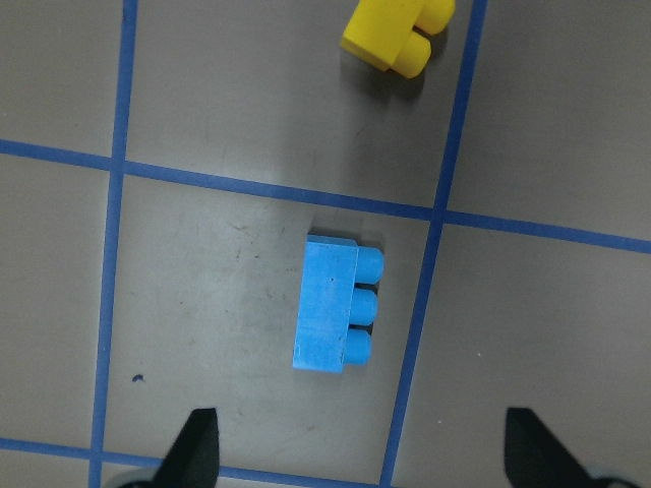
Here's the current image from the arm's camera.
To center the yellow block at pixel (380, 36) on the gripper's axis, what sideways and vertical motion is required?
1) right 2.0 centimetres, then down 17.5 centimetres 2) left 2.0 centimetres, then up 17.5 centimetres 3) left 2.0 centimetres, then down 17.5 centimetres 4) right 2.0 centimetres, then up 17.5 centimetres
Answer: 4)
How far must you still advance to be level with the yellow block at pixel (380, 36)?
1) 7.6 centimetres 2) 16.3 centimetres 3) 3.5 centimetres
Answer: 2)
